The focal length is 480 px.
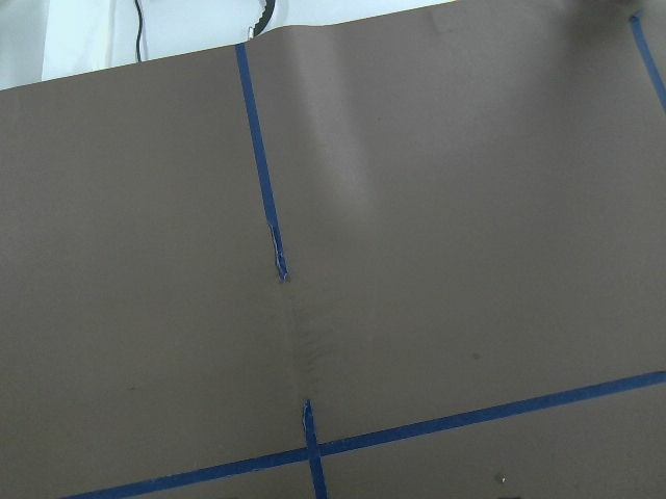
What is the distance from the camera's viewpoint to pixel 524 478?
0.391 meters

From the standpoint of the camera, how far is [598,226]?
17.42 inches

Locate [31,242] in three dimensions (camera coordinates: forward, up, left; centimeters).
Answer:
(45.6, 0.9, 28.5)

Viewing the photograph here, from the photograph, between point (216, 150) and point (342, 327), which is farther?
point (216, 150)

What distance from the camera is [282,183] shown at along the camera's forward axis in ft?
1.520

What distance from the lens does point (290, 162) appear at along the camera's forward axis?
46.9 centimetres

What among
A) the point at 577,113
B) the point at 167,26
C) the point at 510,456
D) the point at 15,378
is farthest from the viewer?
the point at 167,26

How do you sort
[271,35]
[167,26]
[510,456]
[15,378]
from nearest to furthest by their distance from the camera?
1. [510,456]
2. [15,378]
3. [271,35]
4. [167,26]

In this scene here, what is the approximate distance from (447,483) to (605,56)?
1.429 ft

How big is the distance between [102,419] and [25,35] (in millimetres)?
463

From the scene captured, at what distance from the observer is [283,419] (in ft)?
1.342

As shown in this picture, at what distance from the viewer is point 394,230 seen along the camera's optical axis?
1.470 ft

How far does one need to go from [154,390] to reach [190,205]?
17.1 centimetres

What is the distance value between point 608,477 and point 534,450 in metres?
0.061

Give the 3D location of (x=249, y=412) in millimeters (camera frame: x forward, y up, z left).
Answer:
(411, -136, 72)

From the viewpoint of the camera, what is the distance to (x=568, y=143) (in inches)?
18.25

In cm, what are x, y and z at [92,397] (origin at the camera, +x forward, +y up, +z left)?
(41.8, -12.6, 20.9)

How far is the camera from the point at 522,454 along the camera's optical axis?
0.396m

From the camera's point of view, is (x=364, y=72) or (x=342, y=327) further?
(x=364, y=72)

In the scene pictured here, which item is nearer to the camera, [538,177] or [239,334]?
[239,334]

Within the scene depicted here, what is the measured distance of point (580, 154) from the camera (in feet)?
1.512

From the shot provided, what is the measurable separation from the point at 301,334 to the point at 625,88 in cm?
39.7

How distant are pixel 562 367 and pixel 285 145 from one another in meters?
0.322
